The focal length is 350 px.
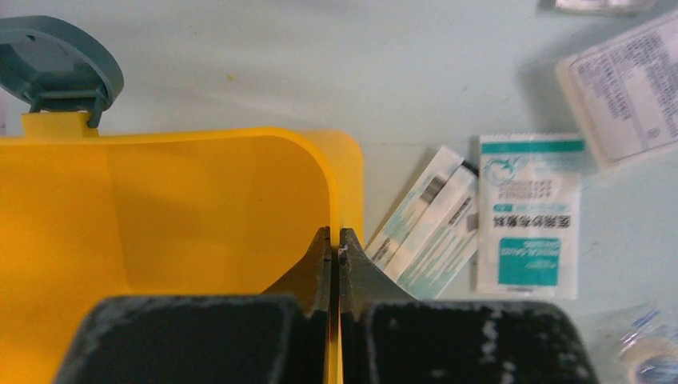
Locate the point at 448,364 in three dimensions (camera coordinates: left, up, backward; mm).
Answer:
(-9, -15, -30)

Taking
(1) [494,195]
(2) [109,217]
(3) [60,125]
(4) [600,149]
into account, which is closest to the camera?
(3) [60,125]

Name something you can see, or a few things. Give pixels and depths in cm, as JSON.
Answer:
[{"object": "white-and-teal gauze sachet", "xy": [528, 216], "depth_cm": 21.6}, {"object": "teal-grey latch", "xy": [56, 68], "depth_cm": 14.8}]

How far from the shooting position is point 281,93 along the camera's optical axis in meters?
0.252

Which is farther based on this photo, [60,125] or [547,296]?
[547,296]

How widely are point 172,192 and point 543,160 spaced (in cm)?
24.3

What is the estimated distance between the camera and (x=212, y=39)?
26.1cm

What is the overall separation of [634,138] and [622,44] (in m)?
0.049

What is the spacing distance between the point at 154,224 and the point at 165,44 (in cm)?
14.4

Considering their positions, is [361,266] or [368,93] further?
[368,93]

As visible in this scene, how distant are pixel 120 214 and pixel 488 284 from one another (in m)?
0.260

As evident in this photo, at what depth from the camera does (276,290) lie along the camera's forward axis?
3.25 inches

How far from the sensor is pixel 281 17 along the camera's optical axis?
244mm

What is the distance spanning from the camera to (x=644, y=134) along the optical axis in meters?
0.179

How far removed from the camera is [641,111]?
0.583 ft

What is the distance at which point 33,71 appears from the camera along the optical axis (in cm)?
15.0

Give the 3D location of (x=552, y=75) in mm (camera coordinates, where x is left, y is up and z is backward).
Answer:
(-127, 70, -205)

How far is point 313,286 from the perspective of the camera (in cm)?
8.4
